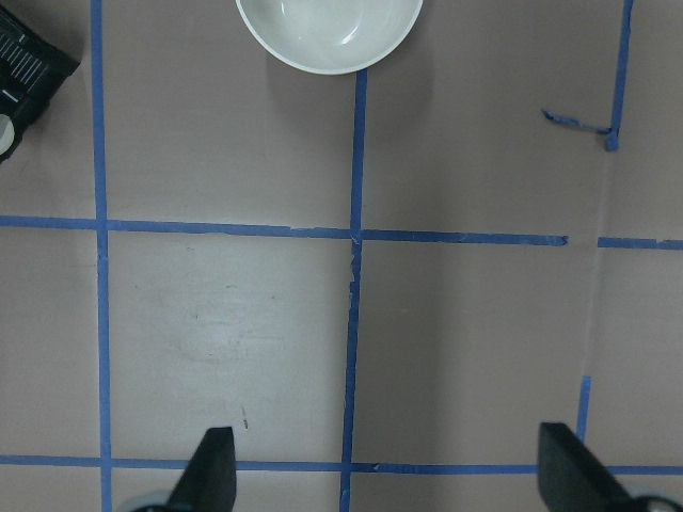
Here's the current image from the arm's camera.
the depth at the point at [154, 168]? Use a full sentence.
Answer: The camera is separated from the point at [154, 168] by 18.0 inches.
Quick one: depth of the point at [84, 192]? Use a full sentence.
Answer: The point at [84, 192] is at a depth of 18.0 inches.
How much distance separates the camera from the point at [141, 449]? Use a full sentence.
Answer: In camera coordinates, the point at [141, 449] has a depth of 19.4 inches.
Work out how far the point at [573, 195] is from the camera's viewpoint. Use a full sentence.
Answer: The point at [573, 195] appears at a camera distance of 18.7 inches.
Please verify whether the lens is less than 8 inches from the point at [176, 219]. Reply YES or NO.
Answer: NO
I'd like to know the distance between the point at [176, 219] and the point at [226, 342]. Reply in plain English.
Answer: Straight-line distance, the point at [176, 219] to the point at [226, 342]: 5.0 inches.
